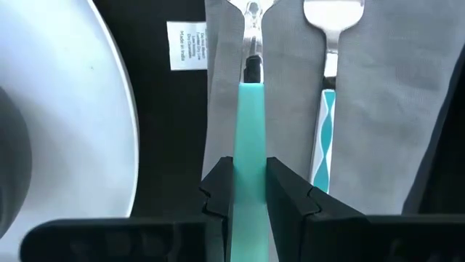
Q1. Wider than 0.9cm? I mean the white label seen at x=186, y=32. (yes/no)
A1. yes

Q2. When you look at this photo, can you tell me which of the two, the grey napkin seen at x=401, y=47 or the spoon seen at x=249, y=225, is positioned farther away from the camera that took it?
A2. grey napkin

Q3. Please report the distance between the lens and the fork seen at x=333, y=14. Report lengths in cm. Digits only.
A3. 12

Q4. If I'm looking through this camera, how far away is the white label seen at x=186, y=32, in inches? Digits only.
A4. 5

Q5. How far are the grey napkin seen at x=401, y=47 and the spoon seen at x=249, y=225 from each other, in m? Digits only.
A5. 0.12

